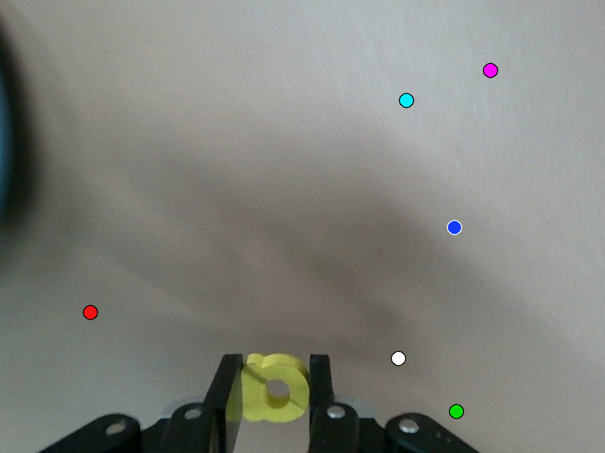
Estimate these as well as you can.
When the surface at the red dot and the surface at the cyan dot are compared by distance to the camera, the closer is the surface at the cyan dot.
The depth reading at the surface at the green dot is 20.1 centimetres.
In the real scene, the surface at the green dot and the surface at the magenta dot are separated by 15.4 centimetres, point to point.
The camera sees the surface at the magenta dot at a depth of 16.6 centimetres.
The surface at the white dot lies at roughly 19.9 centimetres from the camera.
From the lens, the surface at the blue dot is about 18.2 centimetres away.
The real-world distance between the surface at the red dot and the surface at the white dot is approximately 15.4 centimetres.
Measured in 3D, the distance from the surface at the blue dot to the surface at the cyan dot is 5.7 centimetres.
